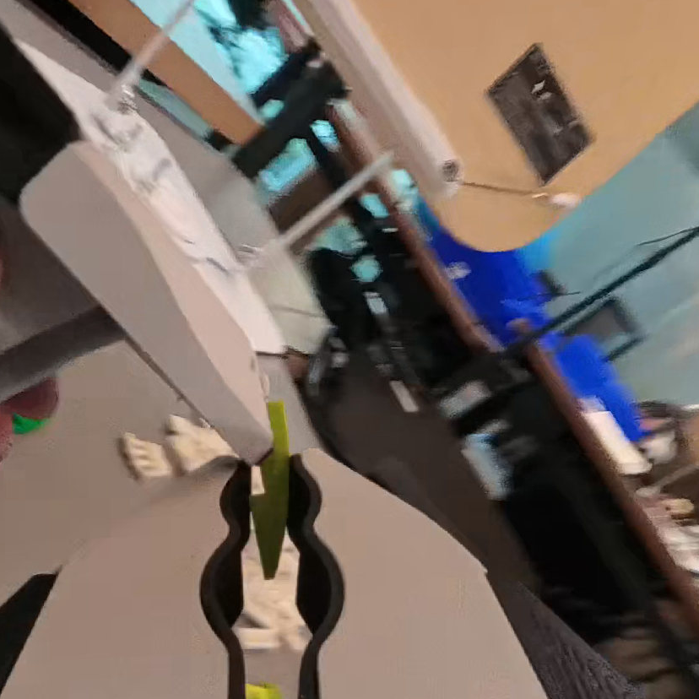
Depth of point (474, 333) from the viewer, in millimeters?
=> 1759 millimeters.
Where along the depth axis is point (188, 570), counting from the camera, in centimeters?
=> 8.9 centimeters.
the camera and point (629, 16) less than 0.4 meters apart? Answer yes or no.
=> No.
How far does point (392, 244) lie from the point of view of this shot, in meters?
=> 2.035 meters.
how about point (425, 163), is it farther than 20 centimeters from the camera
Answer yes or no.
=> Yes.
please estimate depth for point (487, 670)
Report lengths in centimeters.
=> 7.6 centimeters.
